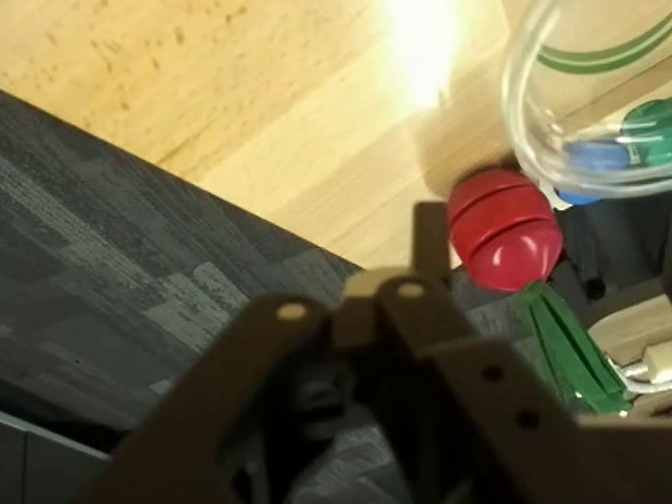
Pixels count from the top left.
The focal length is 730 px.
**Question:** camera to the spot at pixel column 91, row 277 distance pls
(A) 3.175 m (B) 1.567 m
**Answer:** B

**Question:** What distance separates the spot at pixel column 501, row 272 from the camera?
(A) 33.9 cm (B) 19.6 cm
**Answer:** A

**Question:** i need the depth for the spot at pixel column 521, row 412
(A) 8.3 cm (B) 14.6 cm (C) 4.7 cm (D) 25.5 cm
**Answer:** A

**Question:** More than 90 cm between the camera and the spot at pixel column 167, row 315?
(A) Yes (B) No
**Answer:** A

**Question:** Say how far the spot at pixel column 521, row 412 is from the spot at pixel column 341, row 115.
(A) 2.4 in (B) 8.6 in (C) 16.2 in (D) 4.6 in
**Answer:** B

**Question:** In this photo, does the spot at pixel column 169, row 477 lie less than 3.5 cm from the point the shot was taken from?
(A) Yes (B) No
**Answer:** B

